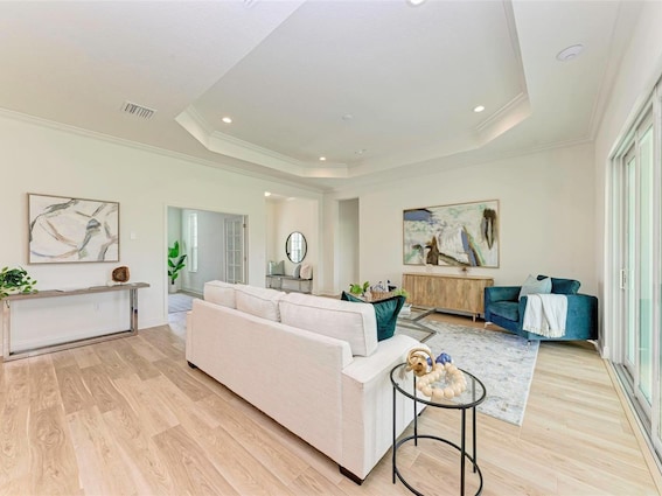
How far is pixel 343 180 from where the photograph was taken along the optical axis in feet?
20.3

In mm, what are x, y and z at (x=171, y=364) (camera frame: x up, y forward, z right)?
(-1213, 2925, -1655)

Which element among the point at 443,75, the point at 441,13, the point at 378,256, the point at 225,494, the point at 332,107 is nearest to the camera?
the point at 225,494

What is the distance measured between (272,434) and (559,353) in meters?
3.28

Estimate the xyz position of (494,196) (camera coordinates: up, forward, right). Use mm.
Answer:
(869, 4641, 2775)

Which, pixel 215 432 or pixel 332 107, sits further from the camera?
pixel 332 107

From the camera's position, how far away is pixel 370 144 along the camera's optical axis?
4.70 meters

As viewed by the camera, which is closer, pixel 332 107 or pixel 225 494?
pixel 225 494

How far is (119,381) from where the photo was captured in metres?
2.57

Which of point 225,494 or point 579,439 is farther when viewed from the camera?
point 579,439

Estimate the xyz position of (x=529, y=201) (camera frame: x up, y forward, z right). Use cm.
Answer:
(74, 432, 314)

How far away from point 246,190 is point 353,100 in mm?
3043

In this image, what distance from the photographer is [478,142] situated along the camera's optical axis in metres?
4.18

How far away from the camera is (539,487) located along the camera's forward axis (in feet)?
4.59

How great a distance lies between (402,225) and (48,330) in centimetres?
568

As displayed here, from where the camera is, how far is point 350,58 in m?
2.56

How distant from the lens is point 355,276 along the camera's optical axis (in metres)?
7.43

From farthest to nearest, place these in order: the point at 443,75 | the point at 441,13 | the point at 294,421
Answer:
the point at 443,75
the point at 441,13
the point at 294,421

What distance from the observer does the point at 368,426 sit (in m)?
1.42

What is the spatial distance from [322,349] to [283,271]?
697cm

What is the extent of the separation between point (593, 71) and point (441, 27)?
1.41 metres

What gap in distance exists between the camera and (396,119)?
3.80 metres

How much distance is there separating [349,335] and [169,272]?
7.16 m
